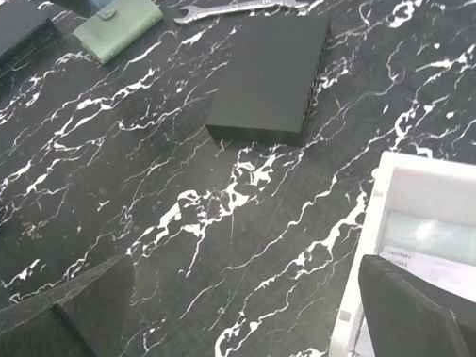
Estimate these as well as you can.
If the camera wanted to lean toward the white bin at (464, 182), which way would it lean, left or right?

right

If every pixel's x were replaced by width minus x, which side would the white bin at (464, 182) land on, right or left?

left

